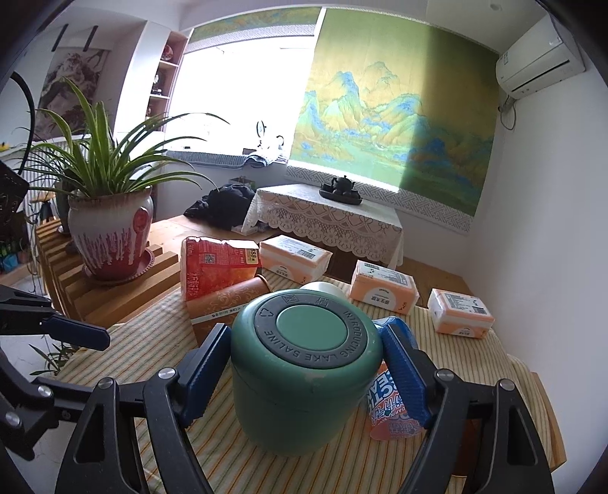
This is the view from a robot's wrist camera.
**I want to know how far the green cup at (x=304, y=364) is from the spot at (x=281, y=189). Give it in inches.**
47.4 inches

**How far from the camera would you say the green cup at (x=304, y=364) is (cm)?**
8.6 centimetres

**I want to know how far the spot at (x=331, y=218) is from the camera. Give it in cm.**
102.4 centimetres

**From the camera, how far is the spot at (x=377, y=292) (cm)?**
36.3 centimetres

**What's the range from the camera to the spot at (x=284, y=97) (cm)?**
196.6 centimetres

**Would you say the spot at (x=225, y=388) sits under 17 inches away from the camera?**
yes

